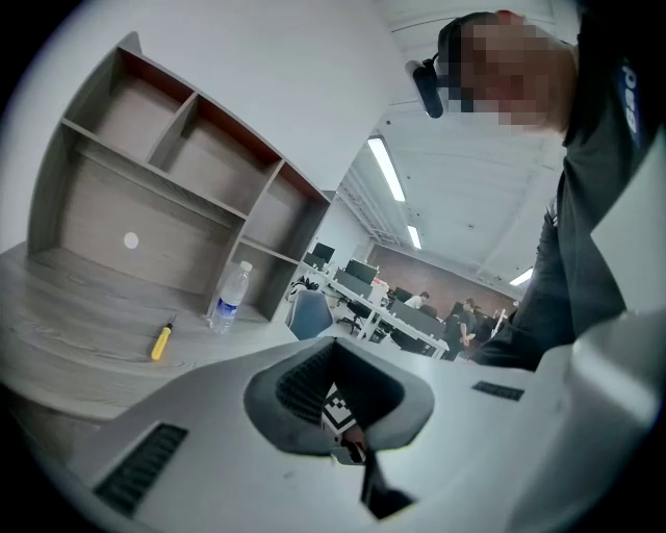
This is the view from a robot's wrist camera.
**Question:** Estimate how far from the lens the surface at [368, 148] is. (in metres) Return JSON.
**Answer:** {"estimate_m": 2.00}

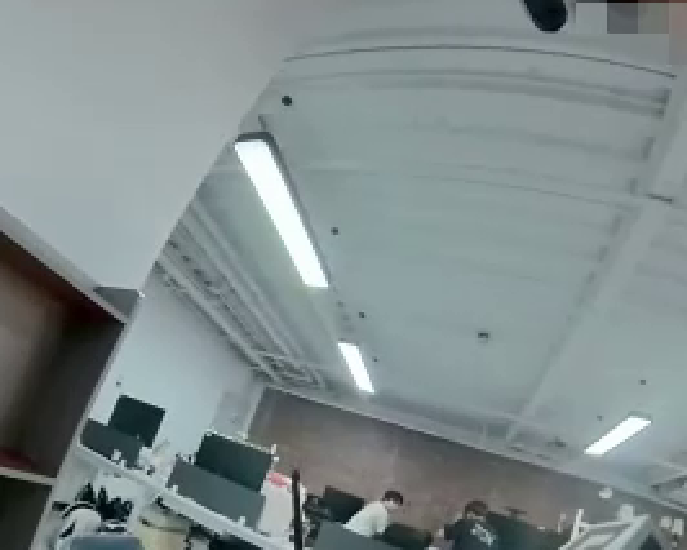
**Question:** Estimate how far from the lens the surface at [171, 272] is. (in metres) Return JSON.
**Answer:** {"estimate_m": 3.52}

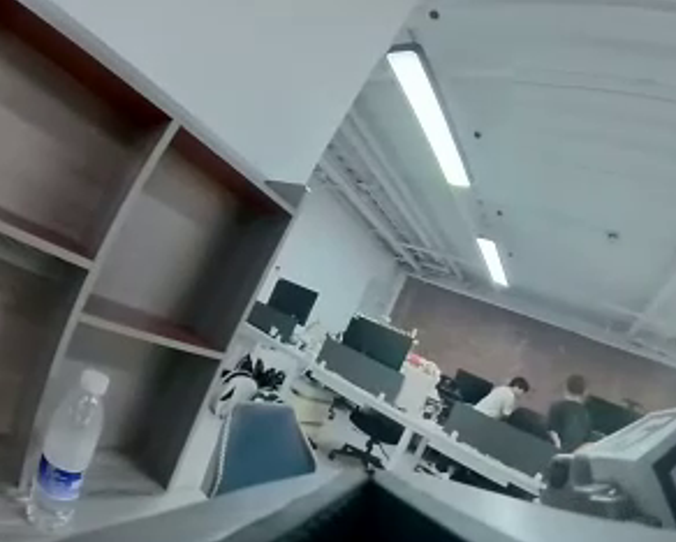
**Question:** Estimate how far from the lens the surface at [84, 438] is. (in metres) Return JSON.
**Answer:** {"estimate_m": 0.33}

